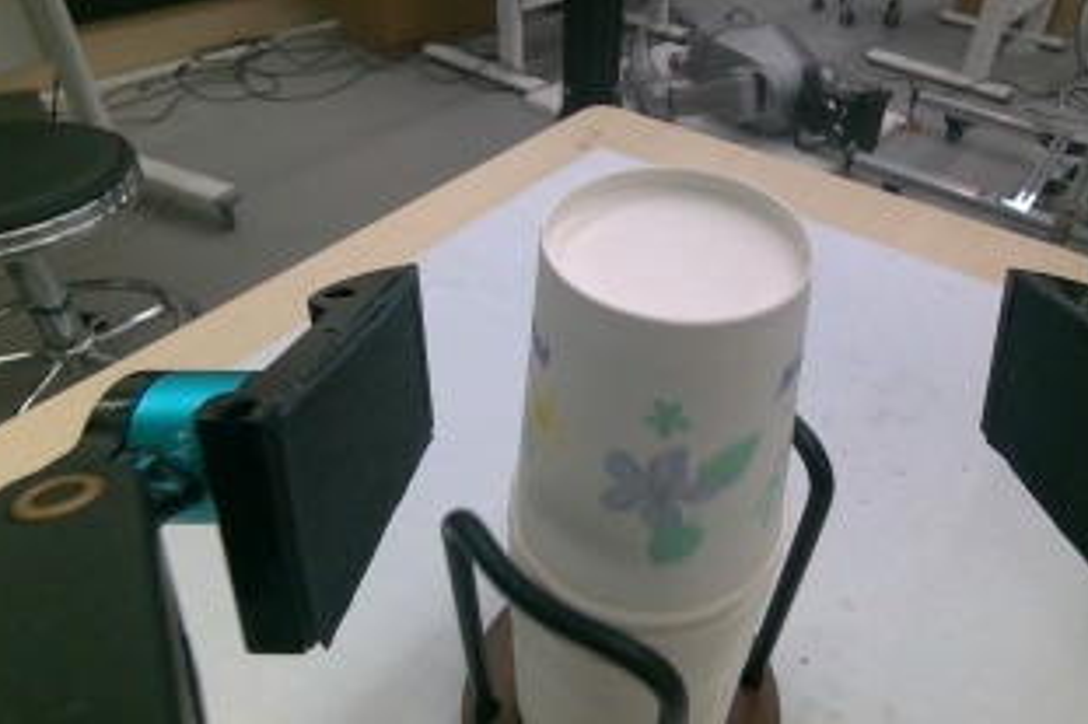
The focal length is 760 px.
The white paper cup at x=673, y=264 — real length? Answer in a sentence. -> The maximum extent of the white paper cup at x=673, y=264 is roughly 9.8 centimetres.
How wide should I open the fingers to get around the white paper cup at x=673, y=264? Answer in a sentence. -> Measured across, the white paper cup at x=673, y=264 comes to 5.4 centimetres.
